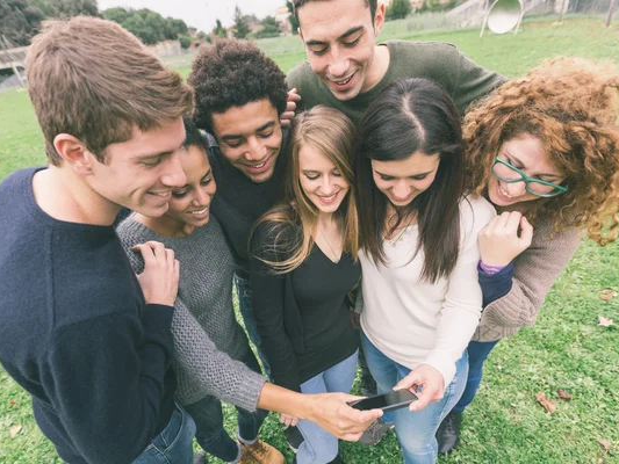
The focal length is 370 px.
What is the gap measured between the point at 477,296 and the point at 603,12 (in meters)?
32.2

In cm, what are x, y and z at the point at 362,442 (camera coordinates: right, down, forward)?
(43, 171, 304)

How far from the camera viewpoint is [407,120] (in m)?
1.78

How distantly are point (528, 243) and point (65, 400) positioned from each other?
2.02m

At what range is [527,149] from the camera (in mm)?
1750

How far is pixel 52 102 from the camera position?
4.00 feet

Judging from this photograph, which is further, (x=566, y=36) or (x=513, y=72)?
(x=566, y=36)

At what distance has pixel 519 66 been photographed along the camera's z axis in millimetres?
13529

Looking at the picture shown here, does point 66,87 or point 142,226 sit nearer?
point 66,87

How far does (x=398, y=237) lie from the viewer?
2.04 meters

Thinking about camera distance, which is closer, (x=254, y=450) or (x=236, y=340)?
(x=236, y=340)

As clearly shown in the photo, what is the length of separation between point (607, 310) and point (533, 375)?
1.29 m

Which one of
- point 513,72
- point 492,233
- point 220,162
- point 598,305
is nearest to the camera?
point 492,233

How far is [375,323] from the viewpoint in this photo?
231cm

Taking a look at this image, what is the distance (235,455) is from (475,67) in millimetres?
3318

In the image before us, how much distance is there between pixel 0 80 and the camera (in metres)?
42.0

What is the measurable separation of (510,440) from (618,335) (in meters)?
1.70

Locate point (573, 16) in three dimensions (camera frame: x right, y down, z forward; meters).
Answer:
(18.30, -14.96, 26.04)

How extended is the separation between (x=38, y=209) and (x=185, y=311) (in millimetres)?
775

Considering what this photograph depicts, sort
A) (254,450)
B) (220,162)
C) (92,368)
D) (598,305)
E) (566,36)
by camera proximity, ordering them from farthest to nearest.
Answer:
(566,36) → (598,305) → (254,450) → (220,162) → (92,368)

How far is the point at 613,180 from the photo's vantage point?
173 centimetres

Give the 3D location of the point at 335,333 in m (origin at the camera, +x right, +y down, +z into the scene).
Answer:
(0.16, 0.65, 2.37)

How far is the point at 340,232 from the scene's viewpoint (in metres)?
2.20
